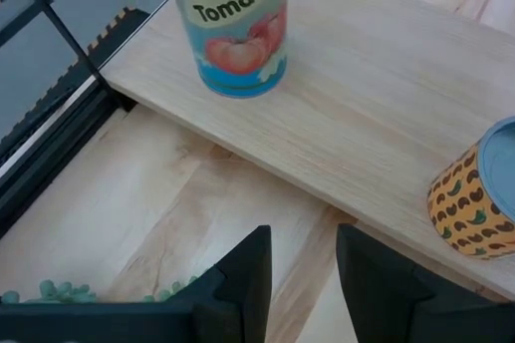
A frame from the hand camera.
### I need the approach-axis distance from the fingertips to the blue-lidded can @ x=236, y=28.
4.1 in

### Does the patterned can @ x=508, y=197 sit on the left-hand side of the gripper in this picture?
no

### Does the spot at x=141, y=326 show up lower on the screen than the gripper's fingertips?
yes

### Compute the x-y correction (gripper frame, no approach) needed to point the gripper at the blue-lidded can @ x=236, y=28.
1.2 in to the left / 3.0 in up

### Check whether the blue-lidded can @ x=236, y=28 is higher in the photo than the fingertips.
yes

